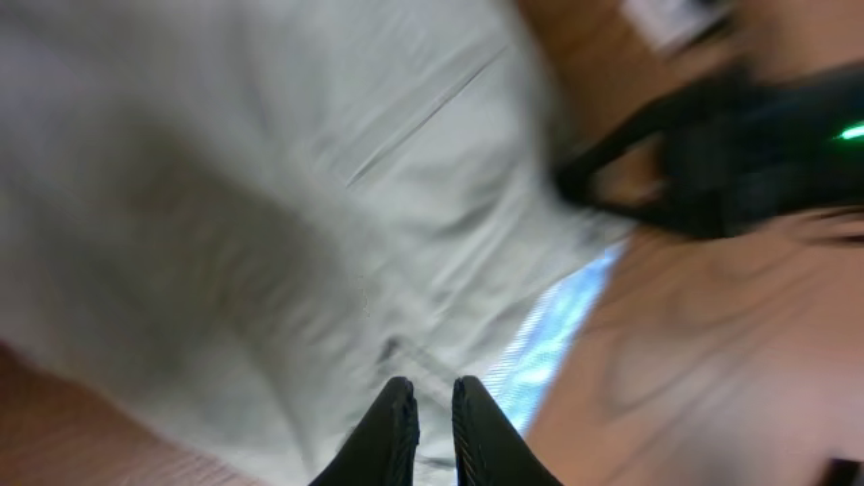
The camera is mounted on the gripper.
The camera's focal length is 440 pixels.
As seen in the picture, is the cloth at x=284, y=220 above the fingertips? yes
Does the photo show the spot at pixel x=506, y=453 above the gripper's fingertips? no
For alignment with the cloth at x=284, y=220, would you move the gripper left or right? left
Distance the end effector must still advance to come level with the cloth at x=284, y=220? 11.3 cm
